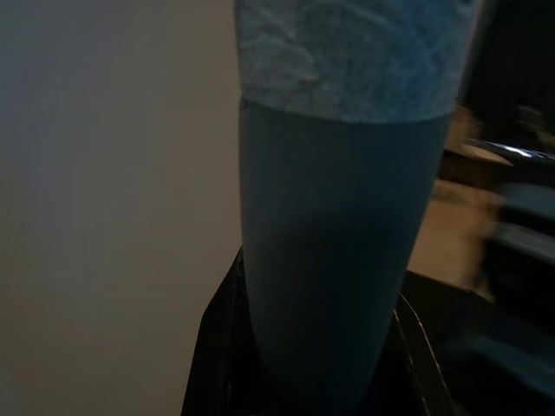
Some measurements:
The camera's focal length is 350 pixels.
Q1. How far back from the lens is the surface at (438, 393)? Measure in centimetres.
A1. I'd estimate 6.0 centimetres.

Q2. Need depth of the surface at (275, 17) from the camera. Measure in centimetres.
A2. Close to 4.8 centimetres.

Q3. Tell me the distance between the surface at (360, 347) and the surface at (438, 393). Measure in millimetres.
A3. roughly 15 millimetres

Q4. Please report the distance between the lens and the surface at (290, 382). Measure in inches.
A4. Approximately 2.5 inches.

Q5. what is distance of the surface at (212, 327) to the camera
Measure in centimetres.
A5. Roughly 6.7 centimetres.

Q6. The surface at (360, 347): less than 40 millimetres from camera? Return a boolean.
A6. False

